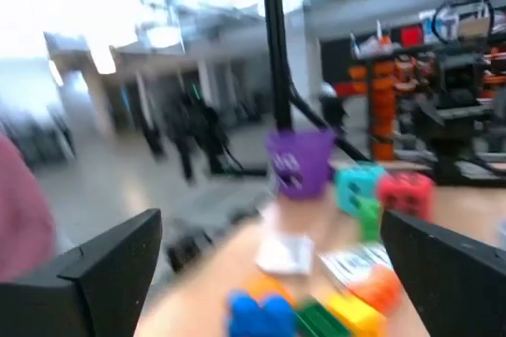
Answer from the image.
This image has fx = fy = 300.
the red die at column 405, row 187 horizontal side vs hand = right
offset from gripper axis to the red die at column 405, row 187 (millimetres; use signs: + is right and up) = 235, -133
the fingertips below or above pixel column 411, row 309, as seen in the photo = above
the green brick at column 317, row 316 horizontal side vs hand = right
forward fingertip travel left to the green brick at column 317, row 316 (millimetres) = 140
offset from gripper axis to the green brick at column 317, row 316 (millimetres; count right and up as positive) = 62, -192
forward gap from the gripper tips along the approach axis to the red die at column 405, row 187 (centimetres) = 33.3
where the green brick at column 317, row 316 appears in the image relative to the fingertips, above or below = below
